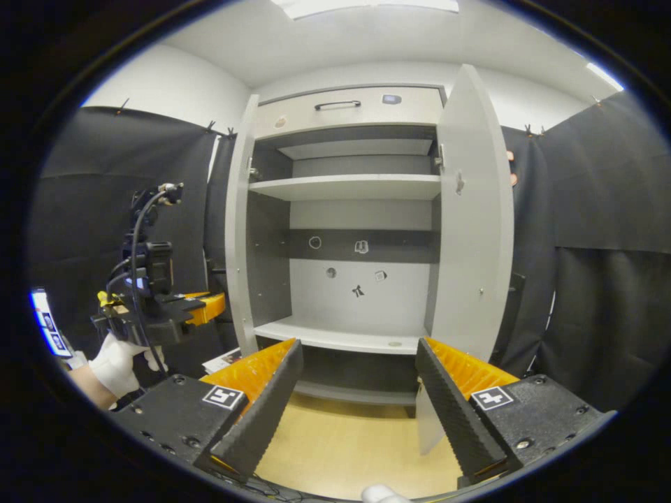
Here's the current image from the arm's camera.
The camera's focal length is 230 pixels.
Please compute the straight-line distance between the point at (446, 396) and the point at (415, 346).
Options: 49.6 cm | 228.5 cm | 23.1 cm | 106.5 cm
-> 49.6 cm
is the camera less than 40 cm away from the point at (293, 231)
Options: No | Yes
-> No
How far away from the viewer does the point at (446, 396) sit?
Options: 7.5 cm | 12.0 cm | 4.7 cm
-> 7.5 cm
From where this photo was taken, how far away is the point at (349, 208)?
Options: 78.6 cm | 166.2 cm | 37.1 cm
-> 78.6 cm
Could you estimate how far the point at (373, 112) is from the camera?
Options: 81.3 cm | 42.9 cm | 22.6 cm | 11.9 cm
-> 42.9 cm
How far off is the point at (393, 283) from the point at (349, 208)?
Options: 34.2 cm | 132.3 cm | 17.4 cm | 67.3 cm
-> 34.2 cm
